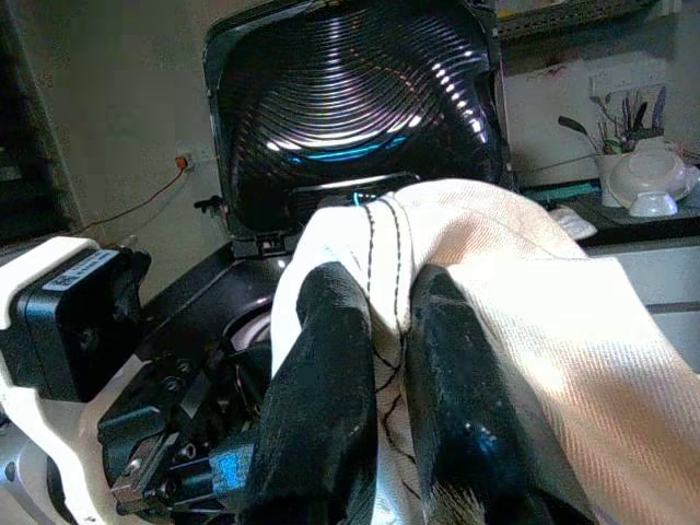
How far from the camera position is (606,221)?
0.791 metres

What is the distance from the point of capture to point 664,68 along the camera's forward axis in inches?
37.80

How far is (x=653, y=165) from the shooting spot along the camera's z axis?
794mm

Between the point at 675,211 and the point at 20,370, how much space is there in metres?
0.905

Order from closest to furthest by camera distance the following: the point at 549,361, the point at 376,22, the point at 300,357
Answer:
1. the point at 300,357
2. the point at 549,361
3. the point at 376,22

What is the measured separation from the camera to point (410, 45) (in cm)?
59.5

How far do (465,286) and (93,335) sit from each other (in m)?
0.115

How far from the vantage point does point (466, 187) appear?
11.4 cm

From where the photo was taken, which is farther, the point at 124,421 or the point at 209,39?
the point at 209,39

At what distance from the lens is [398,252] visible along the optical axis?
0.288 feet

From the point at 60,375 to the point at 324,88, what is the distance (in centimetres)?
57.9

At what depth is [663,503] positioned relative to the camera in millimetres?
81

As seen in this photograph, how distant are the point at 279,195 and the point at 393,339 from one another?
63.6cm

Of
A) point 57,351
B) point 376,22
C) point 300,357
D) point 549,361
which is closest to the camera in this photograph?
point 300,357

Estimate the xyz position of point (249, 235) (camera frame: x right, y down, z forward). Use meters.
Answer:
(-0.165, -0.035, 0.728)

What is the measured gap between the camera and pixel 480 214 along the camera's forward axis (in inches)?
4.25

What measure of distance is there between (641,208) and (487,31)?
453 millimetres

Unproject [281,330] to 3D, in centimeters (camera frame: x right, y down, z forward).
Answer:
(-1.6, 1.7, 10.4)

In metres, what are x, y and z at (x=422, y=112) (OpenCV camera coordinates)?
(0.101, -0.202, 0.616)

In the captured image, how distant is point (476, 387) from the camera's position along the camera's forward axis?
61mm

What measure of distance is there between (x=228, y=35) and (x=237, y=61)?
0.131 feet

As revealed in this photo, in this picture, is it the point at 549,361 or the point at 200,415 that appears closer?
the point at 549,361

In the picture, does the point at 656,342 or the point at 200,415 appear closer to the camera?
the point at 656,342
